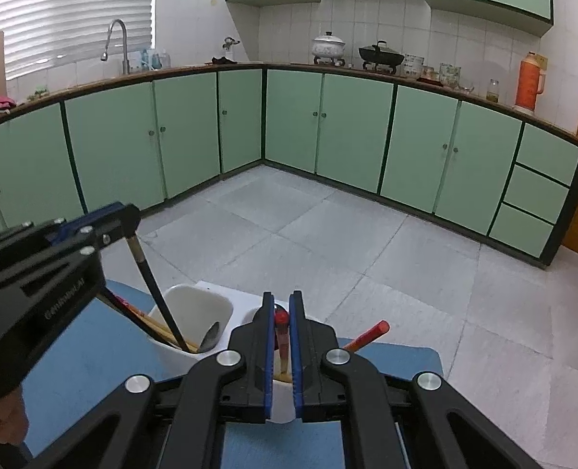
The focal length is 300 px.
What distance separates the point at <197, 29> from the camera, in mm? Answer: 1777 mm
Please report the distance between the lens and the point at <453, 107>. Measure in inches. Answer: 49.4 in
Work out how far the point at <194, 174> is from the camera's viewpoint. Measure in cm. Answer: 172.2 cm
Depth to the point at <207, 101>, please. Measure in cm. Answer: 158.5 cm
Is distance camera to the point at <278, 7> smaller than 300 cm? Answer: Yes
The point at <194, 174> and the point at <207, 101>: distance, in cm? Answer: 45.7 cm
